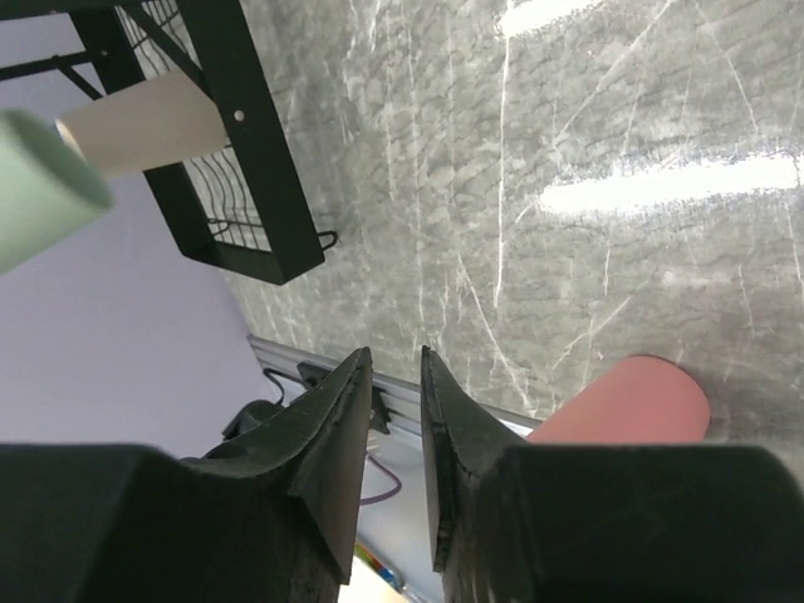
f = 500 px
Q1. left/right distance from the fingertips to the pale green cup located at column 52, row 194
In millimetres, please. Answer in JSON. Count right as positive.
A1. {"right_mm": -233}

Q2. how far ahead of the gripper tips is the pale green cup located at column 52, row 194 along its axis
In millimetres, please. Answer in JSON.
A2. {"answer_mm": 176}

